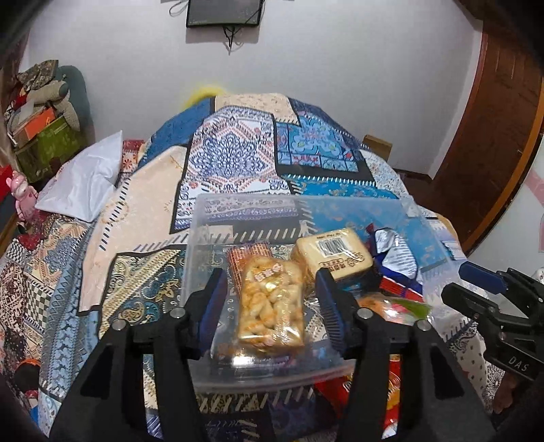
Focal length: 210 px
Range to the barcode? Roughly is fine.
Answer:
Around 20 cm
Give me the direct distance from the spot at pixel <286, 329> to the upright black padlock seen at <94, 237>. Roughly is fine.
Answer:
Upright black padlock not found
